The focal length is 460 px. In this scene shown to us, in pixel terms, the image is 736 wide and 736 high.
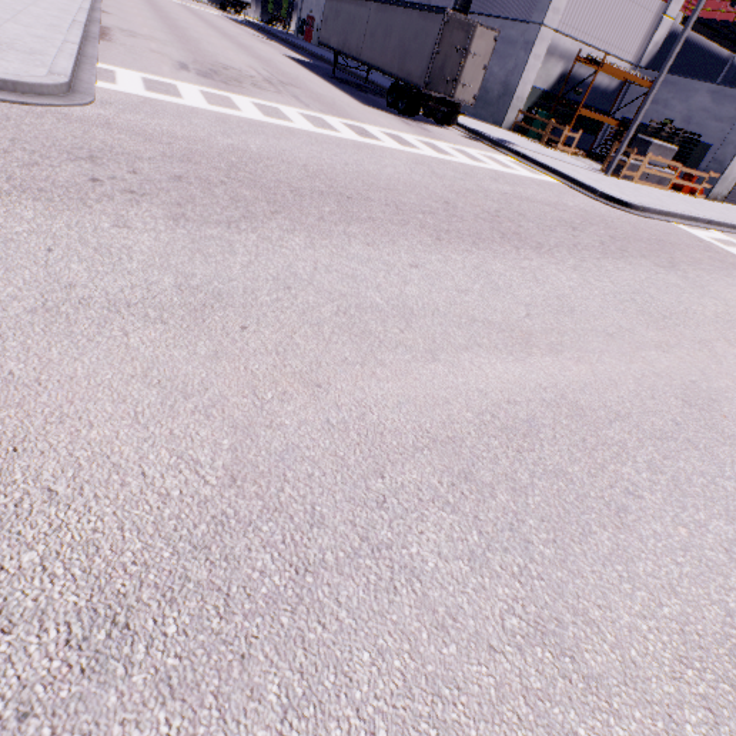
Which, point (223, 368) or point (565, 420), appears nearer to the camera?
point (223, 368)

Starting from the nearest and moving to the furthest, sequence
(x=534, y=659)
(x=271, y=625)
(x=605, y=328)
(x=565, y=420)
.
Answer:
(x=271, y=625)
(x=534, y=659)
(x=565, y=420)
(x=605, y=328)

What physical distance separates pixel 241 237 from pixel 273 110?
9276 millimetres

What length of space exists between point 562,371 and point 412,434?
2353mm

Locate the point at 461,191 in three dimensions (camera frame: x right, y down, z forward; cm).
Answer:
(225, -424, 1084)

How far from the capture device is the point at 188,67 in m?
14.8

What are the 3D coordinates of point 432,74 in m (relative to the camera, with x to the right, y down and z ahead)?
(2.65, -11.94, 18.25)

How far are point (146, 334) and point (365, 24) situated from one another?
2604 cm

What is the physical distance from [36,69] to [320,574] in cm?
1058

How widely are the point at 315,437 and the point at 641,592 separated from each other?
7.60ft

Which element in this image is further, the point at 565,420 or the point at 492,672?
the point at 565,420

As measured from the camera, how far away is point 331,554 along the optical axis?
101 inches

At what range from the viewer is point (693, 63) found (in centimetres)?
2794

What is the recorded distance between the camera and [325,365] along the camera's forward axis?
3.93 meters

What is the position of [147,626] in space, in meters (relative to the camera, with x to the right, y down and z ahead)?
(-0.98, 1.15, 2.06)

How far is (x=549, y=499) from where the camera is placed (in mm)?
3367

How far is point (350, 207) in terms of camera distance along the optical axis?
7588 mm

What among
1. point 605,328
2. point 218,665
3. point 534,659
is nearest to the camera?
point 218,665

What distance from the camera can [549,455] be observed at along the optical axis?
3.78 m

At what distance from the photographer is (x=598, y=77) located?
25.9 meters

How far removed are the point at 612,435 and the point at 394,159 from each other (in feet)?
32.4

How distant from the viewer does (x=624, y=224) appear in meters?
13.1

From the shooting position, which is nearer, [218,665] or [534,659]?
[218,665]
